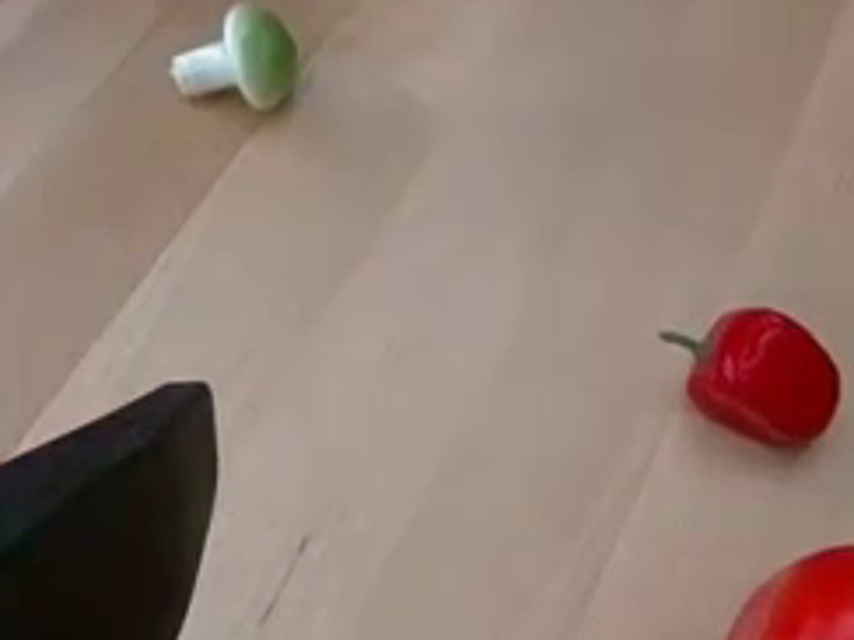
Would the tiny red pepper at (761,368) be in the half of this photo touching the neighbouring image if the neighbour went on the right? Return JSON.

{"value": "yes"}

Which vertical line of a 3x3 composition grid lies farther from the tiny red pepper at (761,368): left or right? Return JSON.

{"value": "left"}

